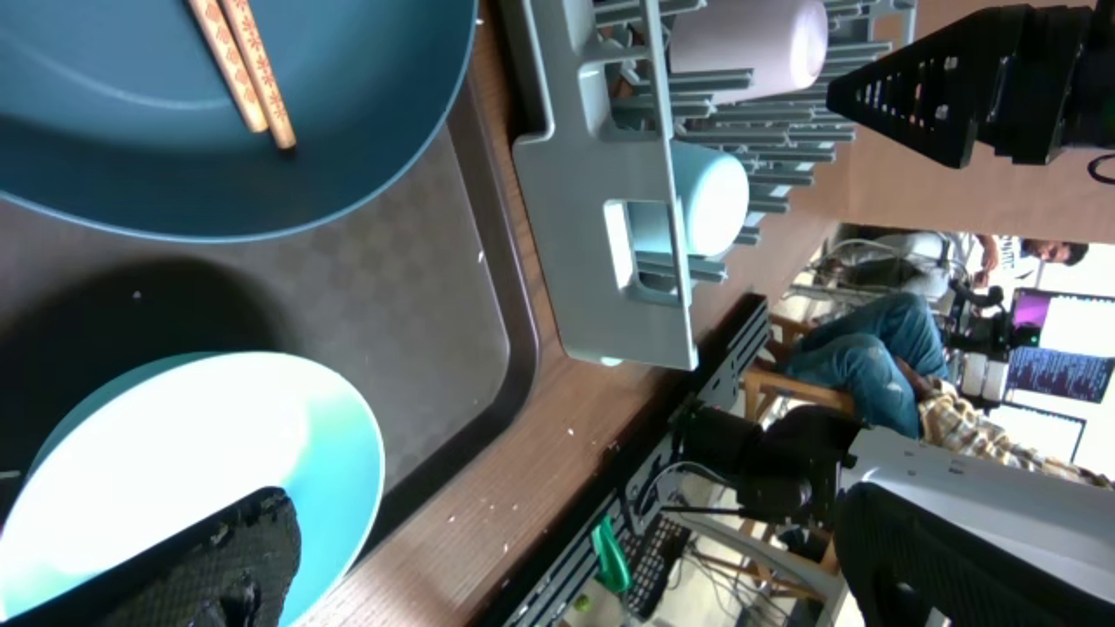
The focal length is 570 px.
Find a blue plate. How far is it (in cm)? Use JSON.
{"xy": [133, 157], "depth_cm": 18.6}
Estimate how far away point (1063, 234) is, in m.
0.725
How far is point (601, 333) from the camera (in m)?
0.368
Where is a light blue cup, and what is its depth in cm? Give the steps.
Location: (107, 467)
Edge pixels: (26, 483), (381, 490)
Apparent size = √((381 − 26)² + (490 − 483)²) = 355 px
Actual size ≈ 11.6 cm
Depth = focal length × actual size / apparent size = 570 × 11.6 / 355 = 18.6 cm
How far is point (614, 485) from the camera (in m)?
0.461
